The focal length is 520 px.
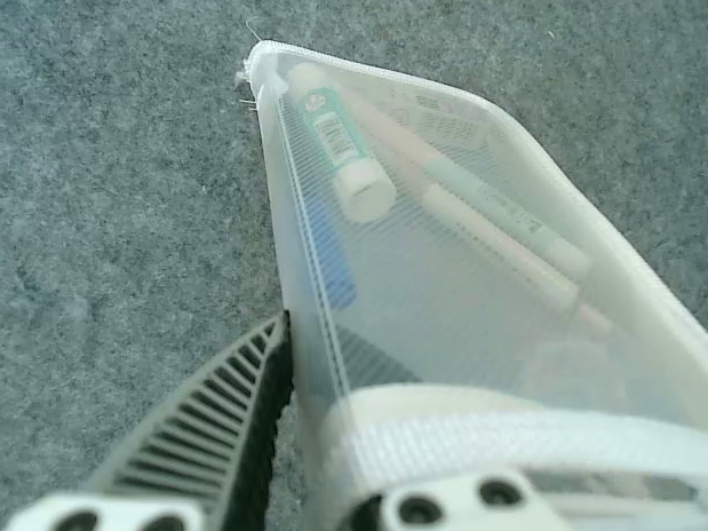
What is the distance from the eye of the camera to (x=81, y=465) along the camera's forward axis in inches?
8.58

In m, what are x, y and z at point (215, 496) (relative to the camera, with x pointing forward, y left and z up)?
(0.079, 0.021, -0.036)

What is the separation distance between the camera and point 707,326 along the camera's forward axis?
28.8cm

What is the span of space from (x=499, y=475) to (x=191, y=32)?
0.714 feet

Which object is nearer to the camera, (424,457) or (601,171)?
(424,457)

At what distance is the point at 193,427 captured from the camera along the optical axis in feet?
0.31

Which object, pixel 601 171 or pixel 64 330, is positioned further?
pixel 601 171

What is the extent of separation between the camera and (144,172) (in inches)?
8.72

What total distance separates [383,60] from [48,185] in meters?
0.16

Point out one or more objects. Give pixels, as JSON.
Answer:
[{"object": "tube", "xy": [334, 132]}, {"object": "mesh pouch", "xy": [443, 339]}, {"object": "pens", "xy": [500, 223]}]

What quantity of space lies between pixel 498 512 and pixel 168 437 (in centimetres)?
5.7

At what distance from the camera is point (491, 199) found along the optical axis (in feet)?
0.79

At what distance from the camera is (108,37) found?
217 mm

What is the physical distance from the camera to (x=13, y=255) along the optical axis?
0.21 m

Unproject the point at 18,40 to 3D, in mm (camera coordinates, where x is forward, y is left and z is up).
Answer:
(210, 136, 91)

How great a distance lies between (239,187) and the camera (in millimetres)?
231

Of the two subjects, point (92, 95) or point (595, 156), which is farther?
point (595, 156)

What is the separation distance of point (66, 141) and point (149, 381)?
10.7cm
